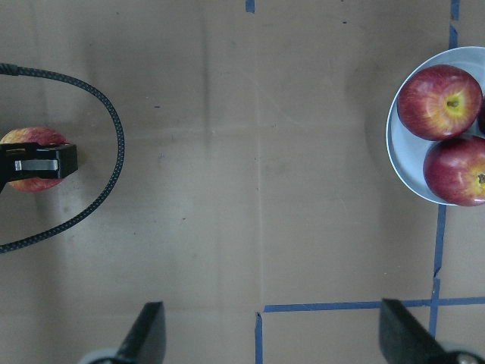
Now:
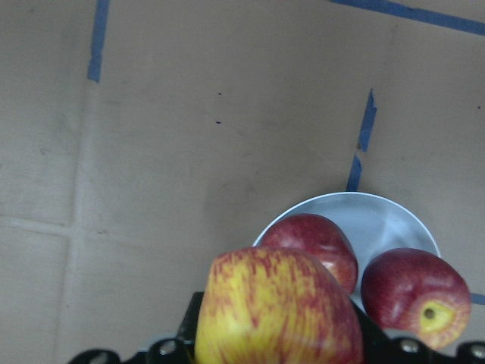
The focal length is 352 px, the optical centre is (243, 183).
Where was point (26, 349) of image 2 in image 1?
[230, 229]
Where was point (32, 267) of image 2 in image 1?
[227, 164]
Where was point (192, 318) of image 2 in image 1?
on the gripper
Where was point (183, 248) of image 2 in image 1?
[333, 125]
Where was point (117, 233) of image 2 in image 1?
[284, 124]
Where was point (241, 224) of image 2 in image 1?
[374, 97]
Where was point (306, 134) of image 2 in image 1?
[411, 16]
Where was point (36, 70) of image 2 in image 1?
[210, 13]
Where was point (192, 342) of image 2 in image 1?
on the gripper
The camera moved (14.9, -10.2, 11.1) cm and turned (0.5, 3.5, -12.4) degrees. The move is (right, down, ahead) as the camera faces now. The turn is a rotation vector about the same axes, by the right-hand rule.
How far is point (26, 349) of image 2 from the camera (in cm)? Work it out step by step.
Match in image 1: (230, 229)
Lens distortion: small
With the camera's turn undone = (230, 229) rotated by (-0.5, -3.5, 12.4) degrees = (199, 226)
Parallax in x = 199 - 26 = 173 px
Pixels from centre = 199 - 243 = -44 px
Depth = (focal length * move right - pixels from centre * move ahead) / parallax = (352 * 14.9 - (-44) * 11.1) / 173 = (5244.8 - (-488.4)) / 173 = 5733.2 / 173 = 33.1 cm
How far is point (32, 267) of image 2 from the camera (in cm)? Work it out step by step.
Match in image 1: (227, 164)
Lens distortion: small
With the camera's turn undone = (227, 164) rotated by (-0.5, -3.5, 12.4) degrees = (210, 162)
Parallax in x = 210 - 32 = 178 px
Pixels from centre = 210 - 243 = -33 px
Depth = (focal length * move right - pixels from centre * move ahead) / parallax = (352 * 14.9 - (-33) * 11.1) / 178 = (5244.8 - (-366.3)) / 178 = 5611.1 / 178 = 31.5 cm
